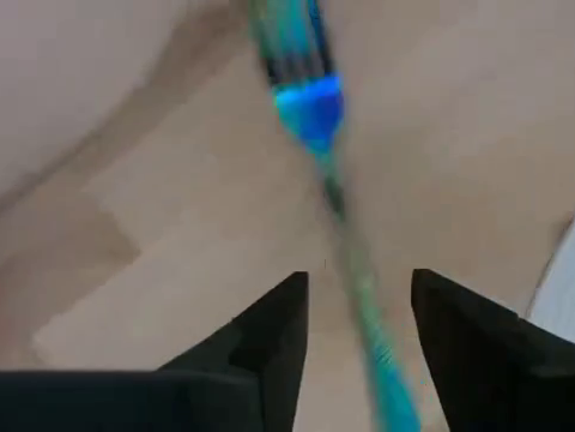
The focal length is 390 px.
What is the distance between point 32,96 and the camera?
0.149 m

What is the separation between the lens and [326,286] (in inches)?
6.22

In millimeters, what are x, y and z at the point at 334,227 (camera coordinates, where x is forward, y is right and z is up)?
(152, 19, -4)

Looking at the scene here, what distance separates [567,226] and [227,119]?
0.139m

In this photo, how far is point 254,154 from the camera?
148 mm

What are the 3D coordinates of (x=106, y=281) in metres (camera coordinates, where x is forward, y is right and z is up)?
(0.165, -0.073, -0.027)

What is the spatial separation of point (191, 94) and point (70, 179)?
0.188ft

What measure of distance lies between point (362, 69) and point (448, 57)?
0.102 feet

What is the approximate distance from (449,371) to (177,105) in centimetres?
12.4

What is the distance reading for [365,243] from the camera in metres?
0.152

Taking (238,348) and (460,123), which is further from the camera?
(460,123)

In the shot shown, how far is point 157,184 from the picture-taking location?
0.503ft

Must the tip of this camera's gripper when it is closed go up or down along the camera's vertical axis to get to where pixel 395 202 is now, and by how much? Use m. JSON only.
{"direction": "up", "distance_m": 0.025}

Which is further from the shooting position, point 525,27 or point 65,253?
point 65,253

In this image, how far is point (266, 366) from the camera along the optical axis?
0.059m

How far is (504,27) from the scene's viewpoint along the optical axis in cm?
12.9

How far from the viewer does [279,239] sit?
6.09 inches

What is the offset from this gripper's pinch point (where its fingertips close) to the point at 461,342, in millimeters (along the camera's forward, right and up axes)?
(-35, 13, -5)

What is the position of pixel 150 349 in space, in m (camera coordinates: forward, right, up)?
(0.171, -0.058, -0.057)

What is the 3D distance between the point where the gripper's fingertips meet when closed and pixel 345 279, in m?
0.049

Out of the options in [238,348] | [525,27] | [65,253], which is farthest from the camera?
[65,253]

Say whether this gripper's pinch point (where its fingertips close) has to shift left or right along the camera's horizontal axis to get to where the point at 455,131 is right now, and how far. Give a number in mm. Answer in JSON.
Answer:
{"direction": "right", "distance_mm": 41}

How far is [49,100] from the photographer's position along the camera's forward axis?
0.149 metres

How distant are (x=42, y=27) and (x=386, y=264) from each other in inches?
5.94

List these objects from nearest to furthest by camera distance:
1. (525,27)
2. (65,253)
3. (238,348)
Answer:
(238,348)
(525,27)
(65,253)

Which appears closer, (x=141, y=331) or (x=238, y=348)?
(x=238, y=348)

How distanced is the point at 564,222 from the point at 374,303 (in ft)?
0.272
